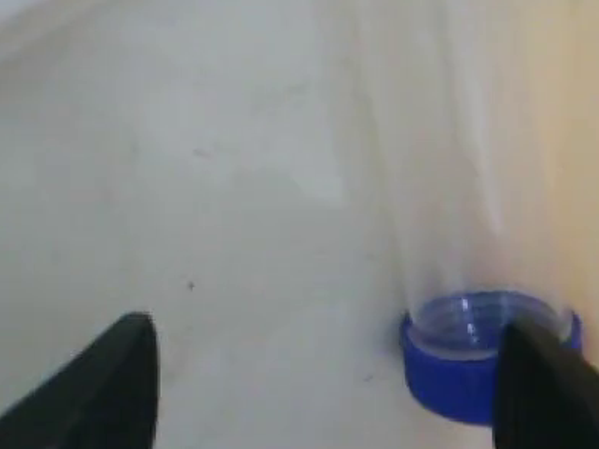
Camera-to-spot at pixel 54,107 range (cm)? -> 13.0 centimetres
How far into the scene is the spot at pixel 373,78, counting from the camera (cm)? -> 14.4 centimetres
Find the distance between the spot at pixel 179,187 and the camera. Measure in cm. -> 13.8 centimetres
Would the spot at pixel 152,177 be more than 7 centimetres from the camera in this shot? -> Yep
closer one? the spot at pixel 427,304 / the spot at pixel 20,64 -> The spot at pixel 20,64
